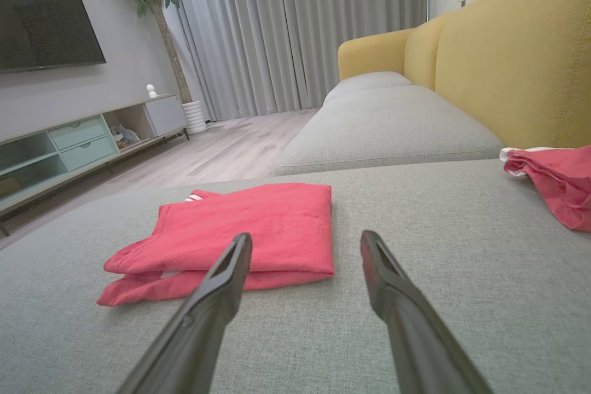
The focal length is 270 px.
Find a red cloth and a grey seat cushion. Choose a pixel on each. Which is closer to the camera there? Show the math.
Red cloth: pixel (281, 211), depth ≈ 26.8 cm
Grey seat cushion: pixel (536, 288), depth ≈ 19.0 cm
Compare the depths: 19.0 < 26.8
Closer: grey seat cushion
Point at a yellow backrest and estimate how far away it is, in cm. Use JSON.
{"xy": [544, 66], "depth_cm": 47.7}
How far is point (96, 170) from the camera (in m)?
2.332
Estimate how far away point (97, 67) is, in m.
2.293
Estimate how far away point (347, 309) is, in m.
0.202
